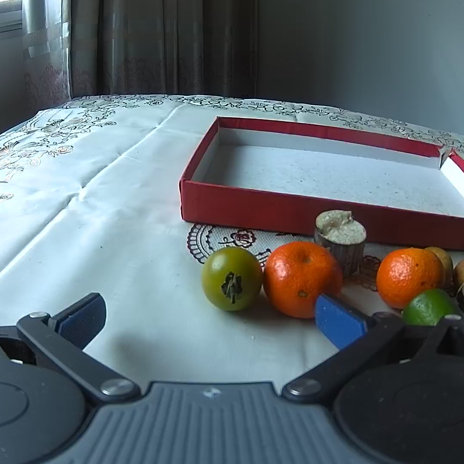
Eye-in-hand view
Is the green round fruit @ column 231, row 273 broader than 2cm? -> yes
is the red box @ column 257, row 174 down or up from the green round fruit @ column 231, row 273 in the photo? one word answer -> up
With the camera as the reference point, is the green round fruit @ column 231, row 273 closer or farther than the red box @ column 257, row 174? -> closer
